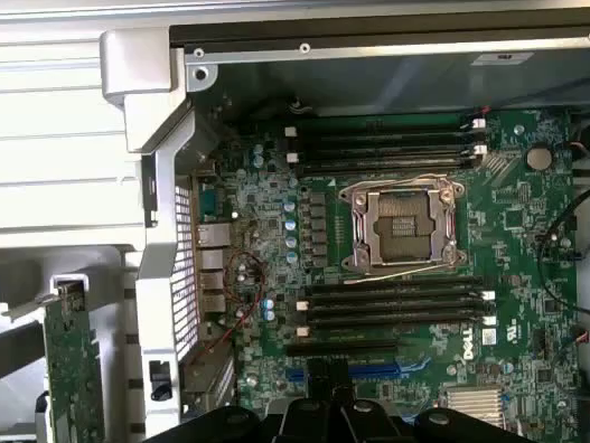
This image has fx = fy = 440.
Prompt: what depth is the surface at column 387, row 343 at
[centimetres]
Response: 35.2 centimetres.

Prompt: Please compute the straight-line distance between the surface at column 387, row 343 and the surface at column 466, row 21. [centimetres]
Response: 23.8 centimetres.

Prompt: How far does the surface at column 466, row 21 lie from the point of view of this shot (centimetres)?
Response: 22.0 centimetres.

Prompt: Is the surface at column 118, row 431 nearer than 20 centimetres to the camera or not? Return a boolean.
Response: False

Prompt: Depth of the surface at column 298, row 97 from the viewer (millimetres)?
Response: 312 millimetres.

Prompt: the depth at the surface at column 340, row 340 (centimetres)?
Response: 35.6 centimetres.

